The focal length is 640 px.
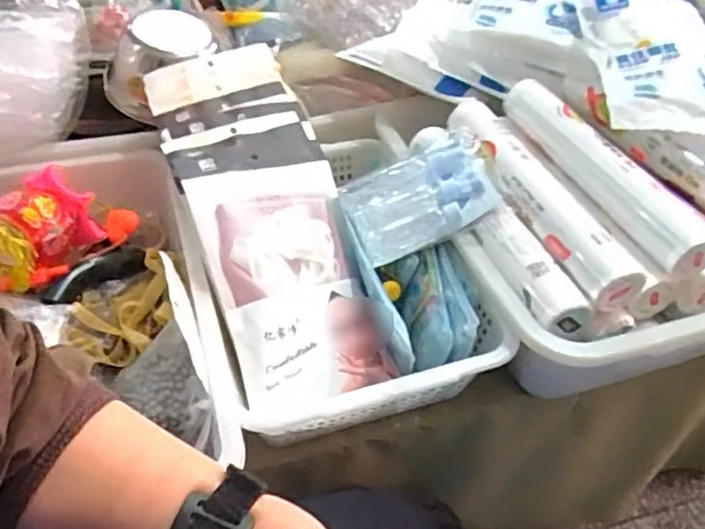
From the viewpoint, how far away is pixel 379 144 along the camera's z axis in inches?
33.39

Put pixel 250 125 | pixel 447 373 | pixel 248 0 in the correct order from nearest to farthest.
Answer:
pixel 447 373 < pixel 250 125 < pixel 248 0

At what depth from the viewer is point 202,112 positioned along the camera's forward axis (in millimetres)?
733

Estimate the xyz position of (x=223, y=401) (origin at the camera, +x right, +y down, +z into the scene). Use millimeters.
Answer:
(-111, 118, 552)

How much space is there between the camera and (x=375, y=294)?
2.172ft

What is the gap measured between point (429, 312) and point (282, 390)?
0.569ft

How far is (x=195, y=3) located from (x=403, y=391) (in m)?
0.734

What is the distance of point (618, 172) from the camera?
67.7cm

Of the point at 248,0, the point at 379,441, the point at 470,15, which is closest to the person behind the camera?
the point at 379,441

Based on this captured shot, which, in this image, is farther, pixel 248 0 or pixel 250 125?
pixel 248 0

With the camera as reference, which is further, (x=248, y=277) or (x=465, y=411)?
(x=465, y=411)

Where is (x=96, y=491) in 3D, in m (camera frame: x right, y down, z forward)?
(-0.125, 0.111, 0.309)

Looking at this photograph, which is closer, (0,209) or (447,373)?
(447,373)

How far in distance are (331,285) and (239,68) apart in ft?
1.004

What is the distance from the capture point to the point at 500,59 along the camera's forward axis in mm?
824

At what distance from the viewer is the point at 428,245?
27.17 inches

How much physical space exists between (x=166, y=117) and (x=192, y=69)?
0.228ft

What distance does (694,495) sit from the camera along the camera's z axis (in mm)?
1177

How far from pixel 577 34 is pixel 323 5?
0.369 metres

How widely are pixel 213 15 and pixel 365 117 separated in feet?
1.144

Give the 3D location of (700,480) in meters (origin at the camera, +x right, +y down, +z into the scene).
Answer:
(0.628, 0.390, 1.191)

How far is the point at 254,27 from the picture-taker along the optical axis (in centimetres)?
100.2

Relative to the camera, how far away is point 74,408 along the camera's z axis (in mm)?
314
